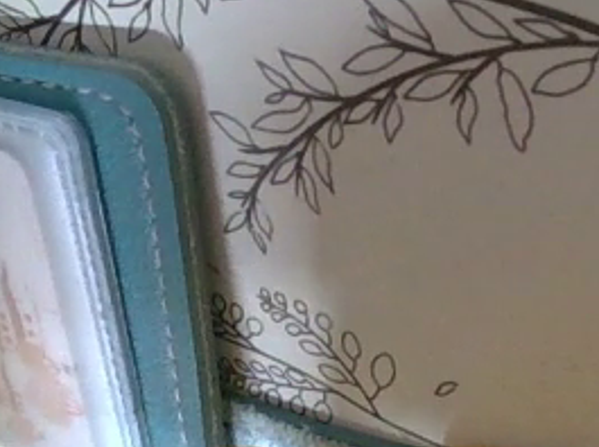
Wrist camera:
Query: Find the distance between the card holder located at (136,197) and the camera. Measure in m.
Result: 0.088 m.
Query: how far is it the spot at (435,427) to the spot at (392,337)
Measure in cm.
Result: 1.1 cm.
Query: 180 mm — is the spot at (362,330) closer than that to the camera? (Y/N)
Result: Y.
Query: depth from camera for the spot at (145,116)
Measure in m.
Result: 0.084 m.
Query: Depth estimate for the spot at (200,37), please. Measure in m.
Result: 0.081 m.
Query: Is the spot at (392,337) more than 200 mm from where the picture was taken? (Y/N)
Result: N.
